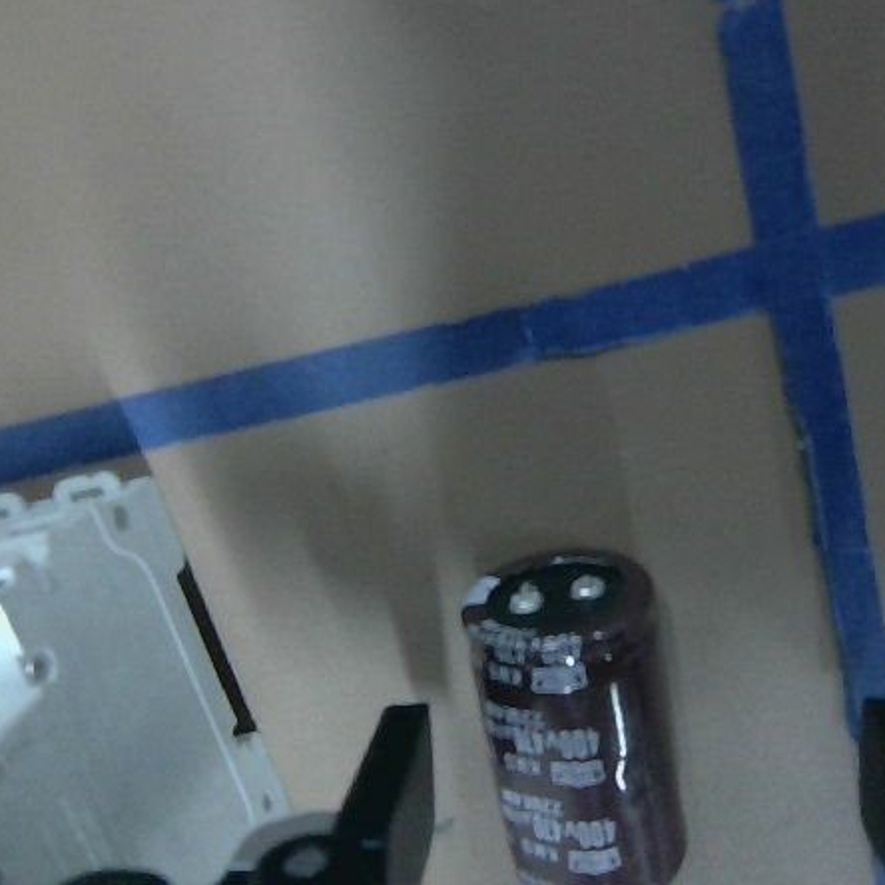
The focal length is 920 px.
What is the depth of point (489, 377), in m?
0.15
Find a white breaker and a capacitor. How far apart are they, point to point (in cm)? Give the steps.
White breaker: pixel (44, 706), depth ≈ 12.1 cm
Capacitor: pixel (577, 716), depth ≈ 13.4 cm
Difference in the image plane ≈ 7.0 cm
Depth difference = 13.4 − 12.1 = 1.3 cm
Distance = √(difference in the image plane² + depth difference²) = √(7.0² + 1.3²) = 7.1 cm
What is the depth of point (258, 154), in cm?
14.2
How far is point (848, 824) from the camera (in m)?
0.17
